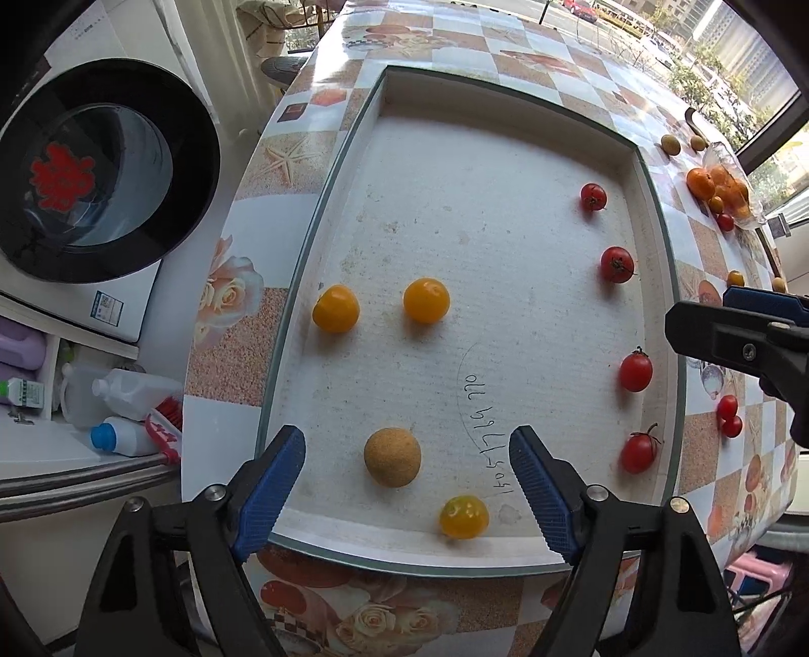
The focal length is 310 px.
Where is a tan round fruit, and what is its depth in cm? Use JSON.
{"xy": [392, 457], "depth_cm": 11.9}
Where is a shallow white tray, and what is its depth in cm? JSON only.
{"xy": [506, 126], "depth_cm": 18.7}
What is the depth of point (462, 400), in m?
0.14
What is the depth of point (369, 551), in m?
0.11
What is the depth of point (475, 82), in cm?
16.0
